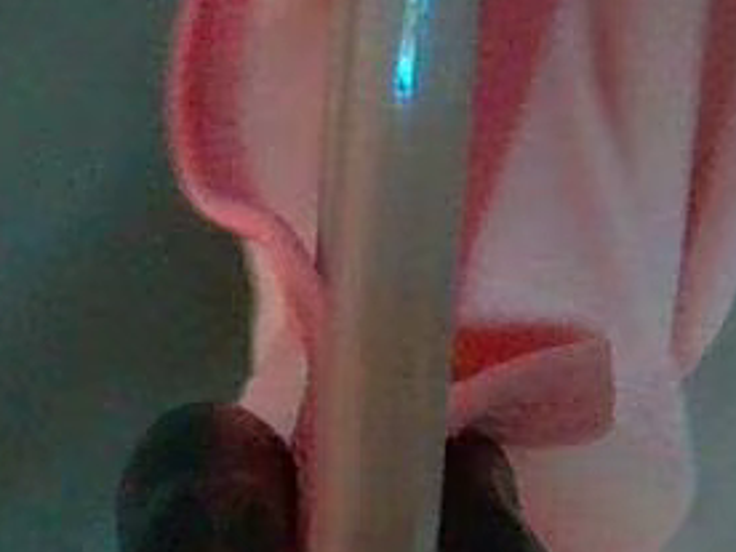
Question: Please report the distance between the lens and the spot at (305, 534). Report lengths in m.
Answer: Approximately 0.072 m.

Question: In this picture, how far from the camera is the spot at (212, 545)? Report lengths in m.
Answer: Approximately 0.067 m.

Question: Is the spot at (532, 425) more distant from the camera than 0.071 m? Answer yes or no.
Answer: Yes.

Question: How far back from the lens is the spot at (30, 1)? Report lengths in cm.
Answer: Approximately 45.5 cm.

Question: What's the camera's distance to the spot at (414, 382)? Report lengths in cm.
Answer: Approximately 6.0 cm.

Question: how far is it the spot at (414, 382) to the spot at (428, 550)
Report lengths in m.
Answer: Approximately 0.010 m.

